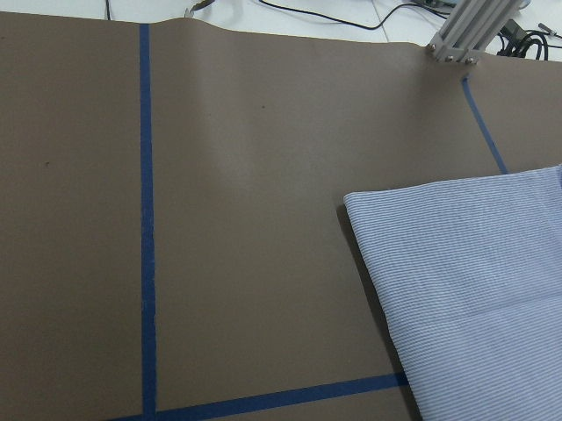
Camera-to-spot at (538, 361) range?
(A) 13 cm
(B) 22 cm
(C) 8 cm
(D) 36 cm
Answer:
D
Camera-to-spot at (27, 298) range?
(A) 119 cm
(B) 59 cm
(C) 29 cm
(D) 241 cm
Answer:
C
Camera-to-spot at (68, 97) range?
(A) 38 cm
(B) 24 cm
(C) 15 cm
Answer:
A
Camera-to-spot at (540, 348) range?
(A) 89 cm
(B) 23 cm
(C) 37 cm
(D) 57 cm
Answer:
C
